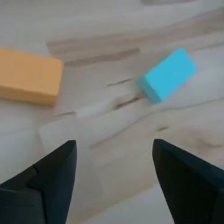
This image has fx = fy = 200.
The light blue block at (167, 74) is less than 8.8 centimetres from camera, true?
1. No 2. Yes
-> 1
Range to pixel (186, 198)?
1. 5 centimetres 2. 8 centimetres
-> 2
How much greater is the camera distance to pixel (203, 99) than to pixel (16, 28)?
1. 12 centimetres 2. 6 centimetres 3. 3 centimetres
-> 2
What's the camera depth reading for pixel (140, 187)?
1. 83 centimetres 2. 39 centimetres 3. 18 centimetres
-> 3
